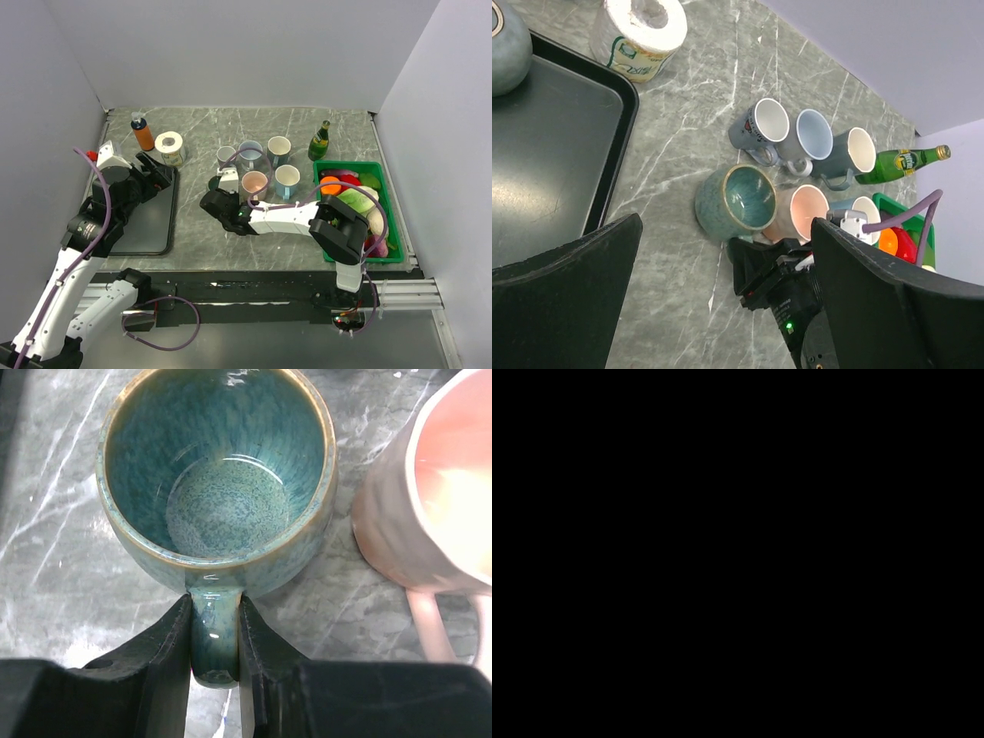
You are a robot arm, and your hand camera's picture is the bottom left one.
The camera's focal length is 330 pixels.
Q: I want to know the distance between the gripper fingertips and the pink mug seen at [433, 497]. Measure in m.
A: 0.150
